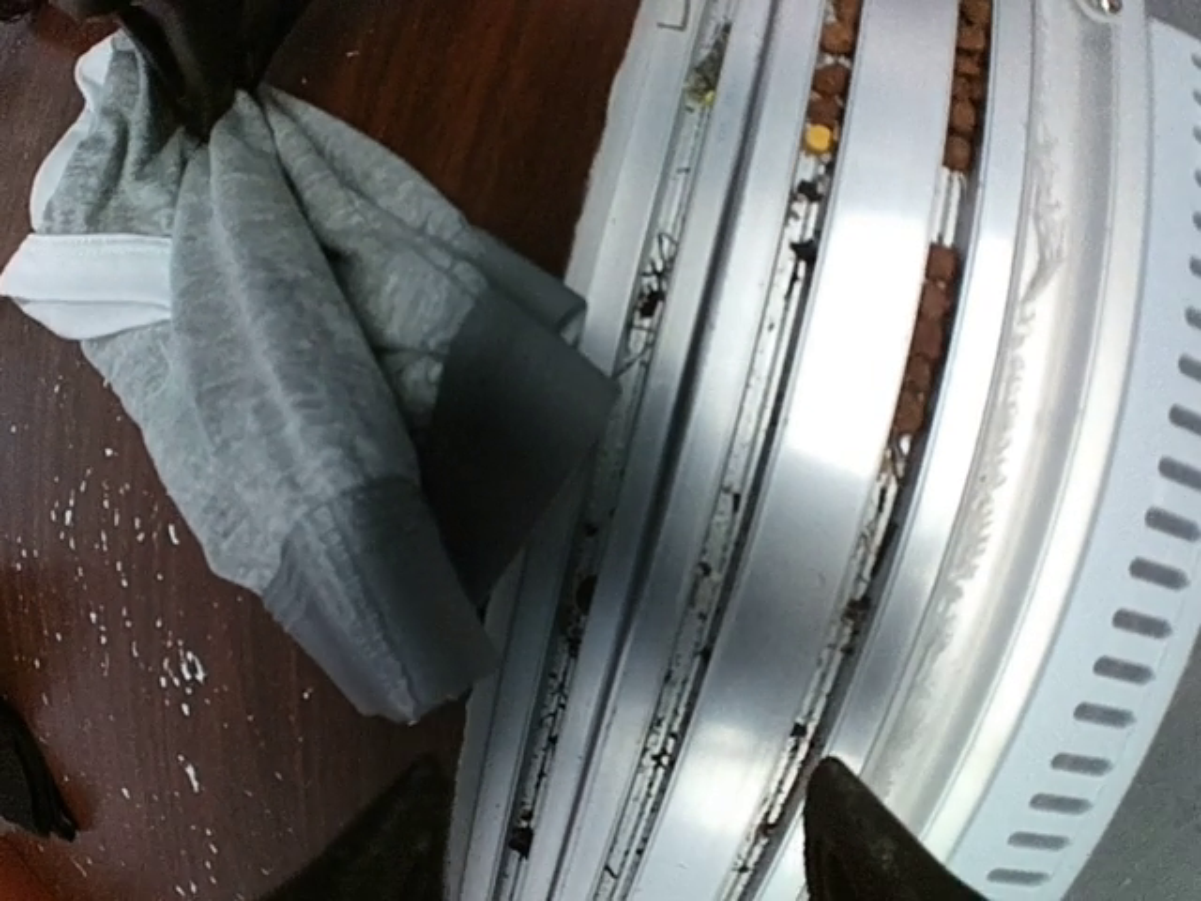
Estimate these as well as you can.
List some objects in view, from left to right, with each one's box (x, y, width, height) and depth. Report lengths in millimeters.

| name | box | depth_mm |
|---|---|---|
| yellow kibble piece | [803, 124, 32, 32] | 115 |
| brown kibble piece | [807, 96, 36, 34] | 114 |
| brown kibble piece | [813, 62, 37, 36] | 113 |
| brown kibble piece | [820, 23, 36, 33] | 112 |
| brown kibble piece | [893, 390, 32, 45] | 116 |
| brown kibble piece | [903, 355, 33, 39] | 116 |
| brown kibble piece | [910, 317, 36, 43] | 115 |
| brown kibble piece | [918, 280, 33, 41] | 113 |
| brown kibble piece | [925, 246, 34, 39] | 111 |
| brown kibble piece | [944, 135, 30, 40] | 109 |
| brown kibble piece | [950, 101, 28, 36] | 107 |
| white slotted plastic panel | [951, 24, 250, 875] | 103 |
| brown kibble piece | [953, 75, 32, 28] | 107 |
| brown kibble piece | [955, 53, 28, 26] | 105 |
| brown kibble piece | [957, 26, 30, 27] | 104 |

